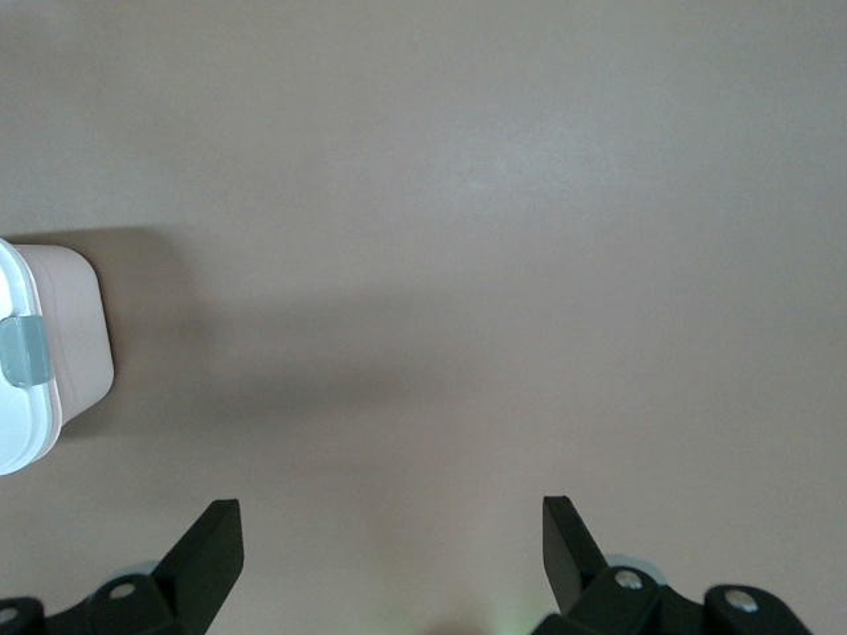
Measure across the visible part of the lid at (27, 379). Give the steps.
Actual span ≈ 19.7 cm
Edge pixels: (27, 266), (27, 463)
Span in the image = 463 - 266 = 197 px
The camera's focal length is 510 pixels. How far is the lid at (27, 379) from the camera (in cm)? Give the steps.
Distance from the camera = focal length × actual span / span in the image = 510 × 19.7 / 197 = 51.0 cm
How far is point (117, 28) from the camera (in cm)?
56.4
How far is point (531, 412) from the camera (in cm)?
63.4
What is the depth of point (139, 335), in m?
0.633
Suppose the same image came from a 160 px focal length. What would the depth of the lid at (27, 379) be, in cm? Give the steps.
Distance from the camera = focal length × actual span / span in the image = 160 × 19.7 / 197 = 16.0 cm
